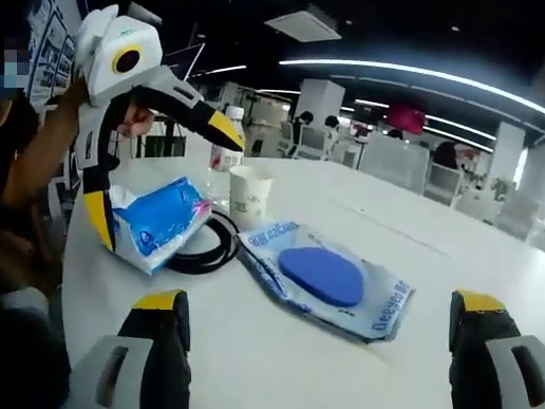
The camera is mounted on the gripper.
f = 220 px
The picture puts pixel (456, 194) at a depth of 1960 millimetres.
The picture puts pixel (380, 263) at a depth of 314 millimetres.
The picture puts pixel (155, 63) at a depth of 161 millimetres.
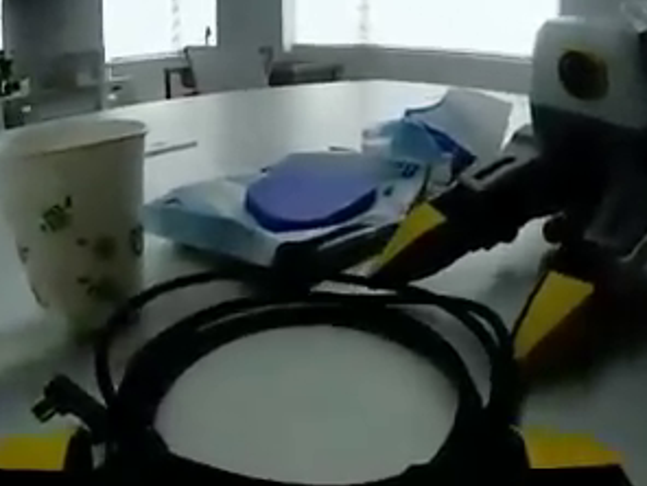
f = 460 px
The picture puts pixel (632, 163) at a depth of 197 millimetres.
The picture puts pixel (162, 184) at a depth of 402 millimetres.
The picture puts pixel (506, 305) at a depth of 215 millimetres.
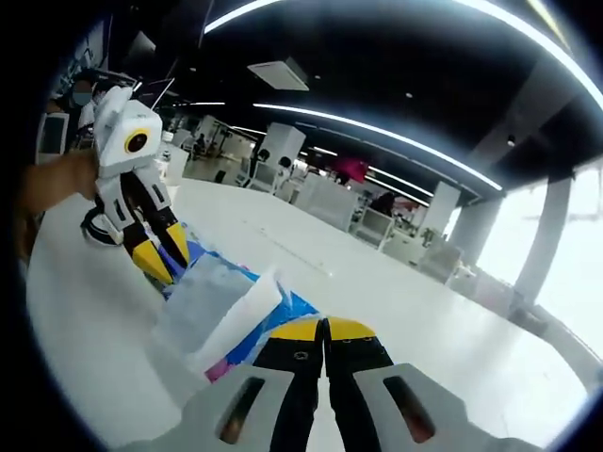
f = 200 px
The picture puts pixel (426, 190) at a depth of 5044 millimetres.
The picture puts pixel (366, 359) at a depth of 67 millimetres.
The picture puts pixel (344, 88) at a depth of 2853 millimetres.
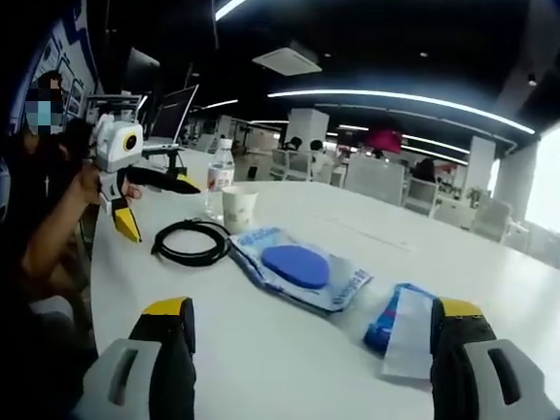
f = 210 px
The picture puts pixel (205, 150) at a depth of 2622 millimetres.
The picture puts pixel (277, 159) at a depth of 3584 millimetres.
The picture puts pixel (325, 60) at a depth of 2885 millimetres.
